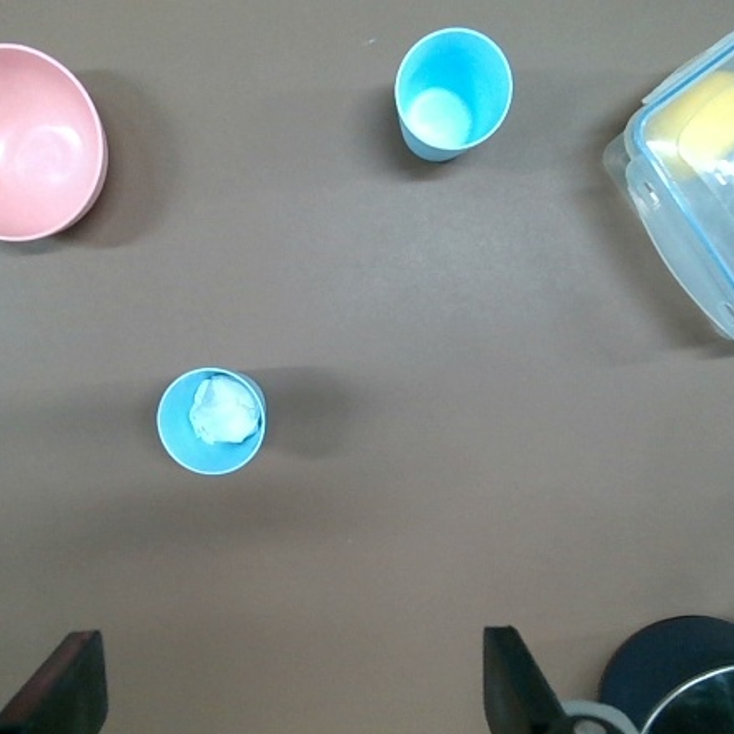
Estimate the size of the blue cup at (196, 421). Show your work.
Real span ≈ 8.3 cm
Endpoints: (157, 421), (265, 421)
Span in the image = 265 − 157 = 108 px
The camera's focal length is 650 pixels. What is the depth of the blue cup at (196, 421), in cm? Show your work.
Depth = focal length × real span / span in the image = 650 × 8.3 / 108 = 50.0 cm
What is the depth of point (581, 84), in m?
0.489
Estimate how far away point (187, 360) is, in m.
0.527
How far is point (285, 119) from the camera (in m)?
0.498
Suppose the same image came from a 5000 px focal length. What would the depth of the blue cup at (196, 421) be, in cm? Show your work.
Depth = focal length × real span / span in the image = 5000 × 8.3 / 108 = 384.3 cm
